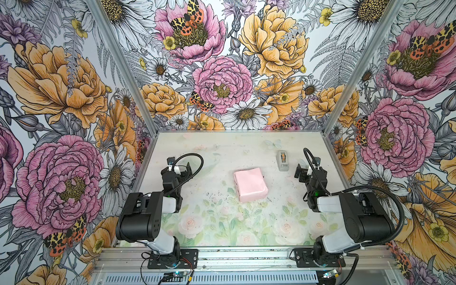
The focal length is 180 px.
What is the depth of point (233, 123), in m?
1.248
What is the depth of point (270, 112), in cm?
117.4
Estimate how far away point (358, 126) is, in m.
0.972
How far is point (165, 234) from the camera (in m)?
0.603
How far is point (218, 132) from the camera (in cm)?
126.7
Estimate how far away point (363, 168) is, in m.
0.940
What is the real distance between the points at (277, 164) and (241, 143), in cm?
27.4
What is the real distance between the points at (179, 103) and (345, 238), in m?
1.040
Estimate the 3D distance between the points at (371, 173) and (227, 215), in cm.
73.0
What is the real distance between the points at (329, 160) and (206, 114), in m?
0.829
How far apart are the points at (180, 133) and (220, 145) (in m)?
0.307
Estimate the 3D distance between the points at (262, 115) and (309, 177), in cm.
52.3
